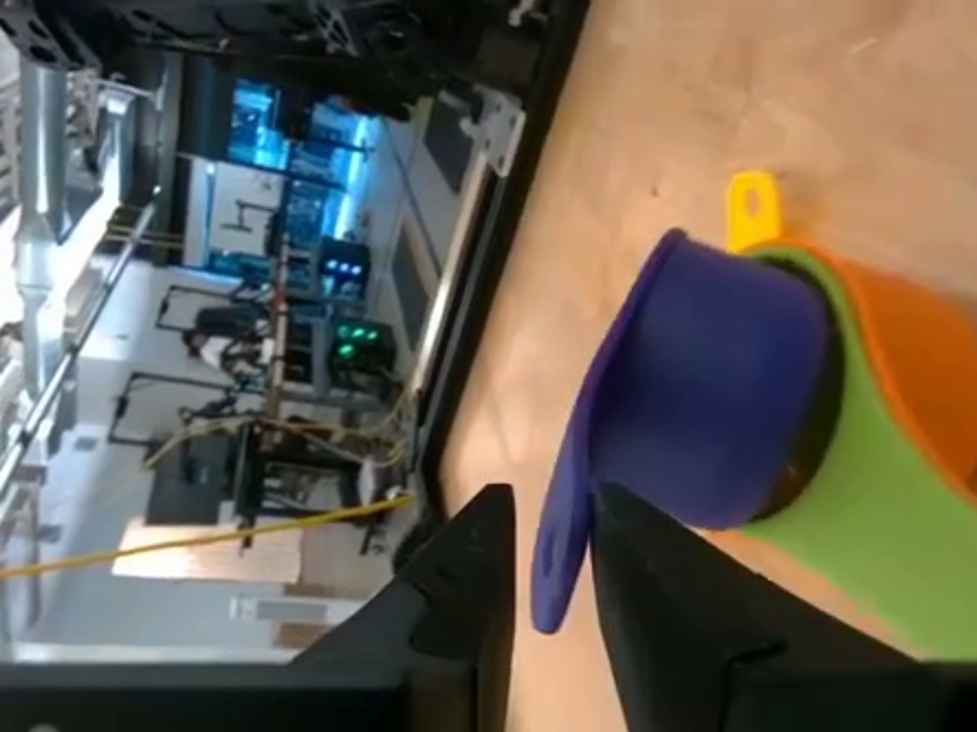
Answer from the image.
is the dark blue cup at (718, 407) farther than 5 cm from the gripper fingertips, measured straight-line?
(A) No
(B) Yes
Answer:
B
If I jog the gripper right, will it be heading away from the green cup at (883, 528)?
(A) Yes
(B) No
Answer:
B
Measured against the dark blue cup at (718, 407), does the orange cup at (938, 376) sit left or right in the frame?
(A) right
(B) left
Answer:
A
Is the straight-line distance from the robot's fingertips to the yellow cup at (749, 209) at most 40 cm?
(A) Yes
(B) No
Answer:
A
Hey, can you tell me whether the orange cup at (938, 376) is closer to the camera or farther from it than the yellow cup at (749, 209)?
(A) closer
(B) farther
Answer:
A
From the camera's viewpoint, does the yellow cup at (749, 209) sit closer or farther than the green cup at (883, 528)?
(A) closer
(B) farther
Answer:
B
